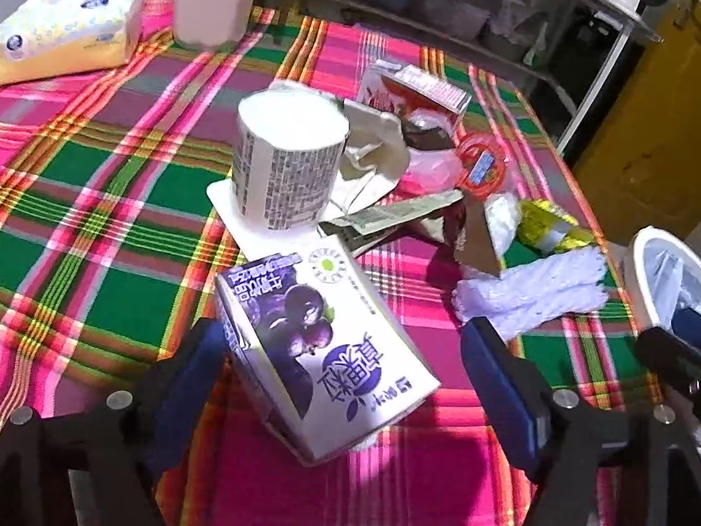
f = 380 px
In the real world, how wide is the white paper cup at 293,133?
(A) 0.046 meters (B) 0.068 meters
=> A
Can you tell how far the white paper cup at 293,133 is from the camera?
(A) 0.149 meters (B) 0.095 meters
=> A
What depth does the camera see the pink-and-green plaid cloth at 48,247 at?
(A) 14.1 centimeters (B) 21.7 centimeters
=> A
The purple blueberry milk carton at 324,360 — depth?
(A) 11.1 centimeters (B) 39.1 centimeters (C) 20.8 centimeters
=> A
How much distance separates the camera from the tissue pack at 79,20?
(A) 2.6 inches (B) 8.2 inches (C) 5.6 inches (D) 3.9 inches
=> B
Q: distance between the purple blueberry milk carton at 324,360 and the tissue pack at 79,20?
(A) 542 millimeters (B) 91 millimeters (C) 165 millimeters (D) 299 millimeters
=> D
